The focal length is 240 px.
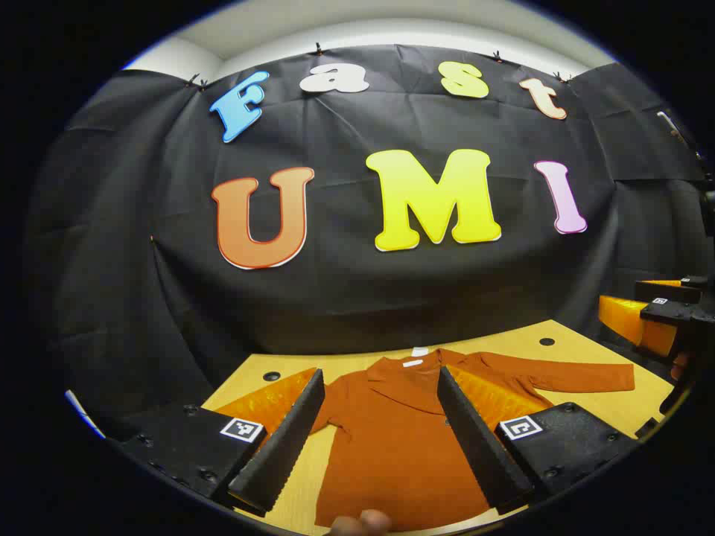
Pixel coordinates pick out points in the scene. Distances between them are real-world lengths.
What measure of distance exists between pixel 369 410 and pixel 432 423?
0.14 meters

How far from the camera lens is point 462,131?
0.56 metres

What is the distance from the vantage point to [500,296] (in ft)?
1.93

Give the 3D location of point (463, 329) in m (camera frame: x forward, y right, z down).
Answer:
(0.629, 0.309, 0.206)

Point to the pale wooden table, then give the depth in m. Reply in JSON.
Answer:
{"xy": [579, 339], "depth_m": 0.443}

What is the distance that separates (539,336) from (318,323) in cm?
67.3

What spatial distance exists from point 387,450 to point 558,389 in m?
0.39

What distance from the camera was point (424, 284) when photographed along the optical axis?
1.927ft

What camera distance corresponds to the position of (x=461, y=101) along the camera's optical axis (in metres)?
0.56

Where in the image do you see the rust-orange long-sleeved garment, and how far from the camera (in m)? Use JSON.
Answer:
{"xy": [393, 439], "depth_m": 0.314}

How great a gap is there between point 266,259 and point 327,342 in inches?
12.75

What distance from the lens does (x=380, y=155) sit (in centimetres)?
57.7

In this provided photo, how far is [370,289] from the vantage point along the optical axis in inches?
23.75

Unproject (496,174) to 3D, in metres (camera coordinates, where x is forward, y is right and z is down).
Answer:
(0.554, 0.392, -0.314)

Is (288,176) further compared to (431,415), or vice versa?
(288,176)

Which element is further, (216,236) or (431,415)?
(216,236)

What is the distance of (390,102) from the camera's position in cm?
56.7

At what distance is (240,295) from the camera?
0.63 meters
